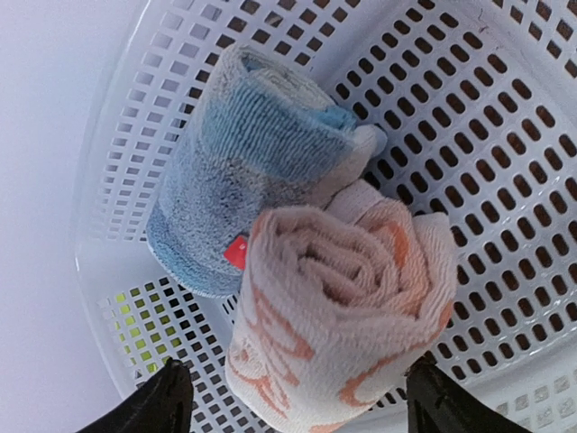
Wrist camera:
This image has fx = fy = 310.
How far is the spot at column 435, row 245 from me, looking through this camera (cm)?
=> 10 cm
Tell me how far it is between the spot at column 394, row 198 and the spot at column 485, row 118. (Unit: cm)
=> 6 cm
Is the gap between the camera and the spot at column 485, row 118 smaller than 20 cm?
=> yes
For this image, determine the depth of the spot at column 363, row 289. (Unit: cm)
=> 9 cm
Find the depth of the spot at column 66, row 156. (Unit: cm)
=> 23 cm
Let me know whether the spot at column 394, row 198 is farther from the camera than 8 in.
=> no
